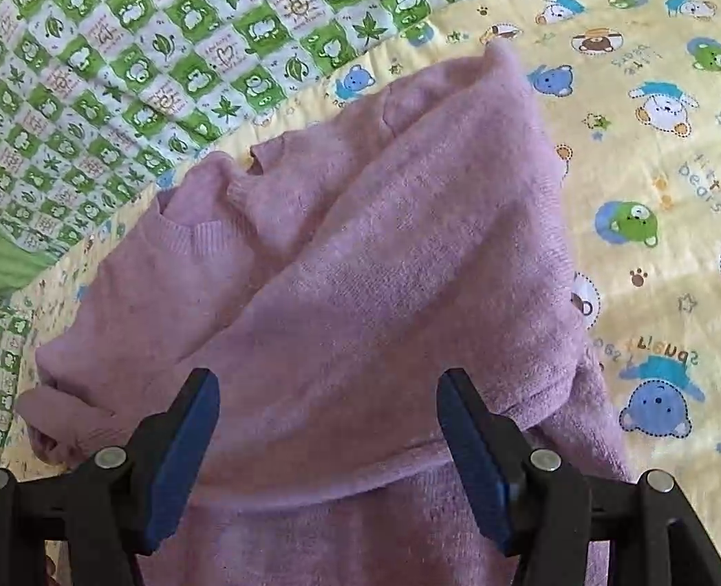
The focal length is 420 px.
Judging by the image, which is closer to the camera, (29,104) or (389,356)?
(389,356)

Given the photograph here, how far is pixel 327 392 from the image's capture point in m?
0.199

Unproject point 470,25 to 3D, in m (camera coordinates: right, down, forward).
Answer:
(0.081, -0.186, 0.248)

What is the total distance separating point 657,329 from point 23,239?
725 millimetres

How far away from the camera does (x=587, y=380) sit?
13.2 cm

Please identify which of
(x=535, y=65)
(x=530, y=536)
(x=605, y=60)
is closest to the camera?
(x=530, y=536)

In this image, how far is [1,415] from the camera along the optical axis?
0.496 metres

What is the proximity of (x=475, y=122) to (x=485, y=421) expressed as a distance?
14.7 cm

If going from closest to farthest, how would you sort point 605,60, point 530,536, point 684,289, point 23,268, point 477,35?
1. point 530,536
2. point 684,289
3. point 605,60
4. point 477,35
5. point 23,268

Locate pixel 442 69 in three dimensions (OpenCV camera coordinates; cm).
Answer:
(5.1, -13.0, 22.1)

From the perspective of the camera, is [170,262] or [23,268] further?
[23,268]

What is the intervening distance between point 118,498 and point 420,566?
0.407ft

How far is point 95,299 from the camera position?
38.6 cm

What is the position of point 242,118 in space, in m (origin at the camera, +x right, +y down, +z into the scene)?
(-0.111, -0.166, 0.369)

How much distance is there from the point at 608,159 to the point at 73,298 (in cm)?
57.1

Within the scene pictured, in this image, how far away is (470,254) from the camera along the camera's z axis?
6.88 inches

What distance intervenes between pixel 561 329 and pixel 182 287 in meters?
0.272

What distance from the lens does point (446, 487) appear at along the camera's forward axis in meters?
0.152

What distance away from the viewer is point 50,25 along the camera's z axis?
0.249 metres

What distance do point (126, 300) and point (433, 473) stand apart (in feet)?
1.046

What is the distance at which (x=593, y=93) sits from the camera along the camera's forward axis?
17.3 centimetres

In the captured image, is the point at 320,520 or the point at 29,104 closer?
the point at 320,520

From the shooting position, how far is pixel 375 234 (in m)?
0.199
